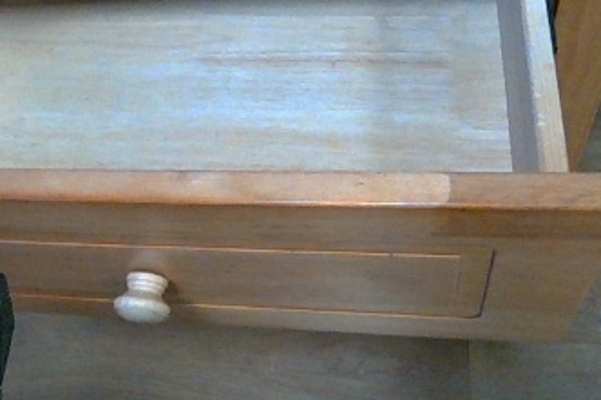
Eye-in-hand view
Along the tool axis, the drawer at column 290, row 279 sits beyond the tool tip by 16cm.
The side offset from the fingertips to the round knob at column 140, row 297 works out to 5cm to the left.
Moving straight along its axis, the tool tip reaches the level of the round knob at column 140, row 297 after 16cm.
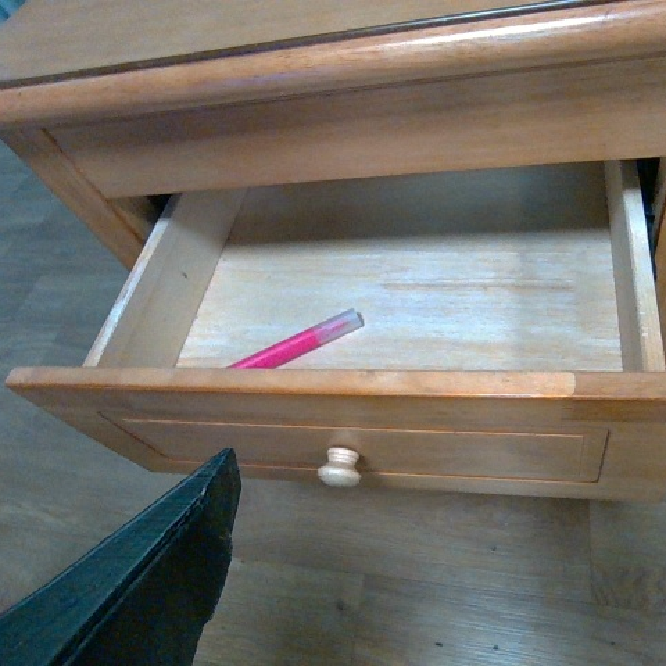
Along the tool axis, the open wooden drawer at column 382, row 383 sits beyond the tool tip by 14cm.
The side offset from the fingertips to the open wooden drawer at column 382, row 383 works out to 2cm to the left.
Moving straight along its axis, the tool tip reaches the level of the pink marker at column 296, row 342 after 28cm.
